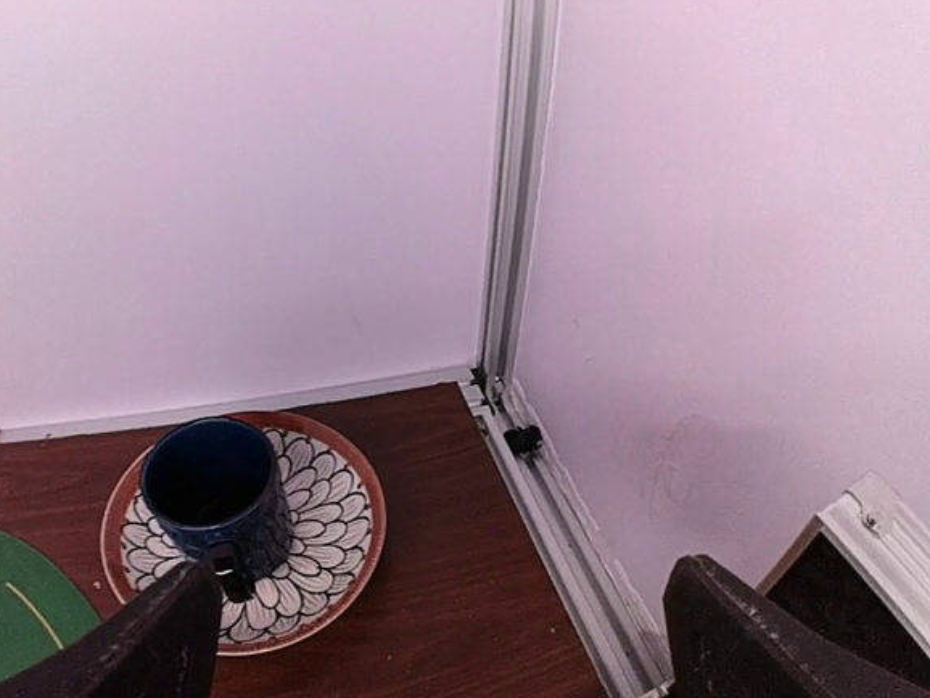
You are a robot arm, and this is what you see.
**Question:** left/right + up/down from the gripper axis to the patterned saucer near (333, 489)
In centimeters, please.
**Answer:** 7.9 cm left, then 19.4 cm down

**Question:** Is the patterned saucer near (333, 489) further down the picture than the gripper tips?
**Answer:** no

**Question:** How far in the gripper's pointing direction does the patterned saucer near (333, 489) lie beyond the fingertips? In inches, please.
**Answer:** approximately 9.5 in

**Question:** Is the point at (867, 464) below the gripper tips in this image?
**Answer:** no

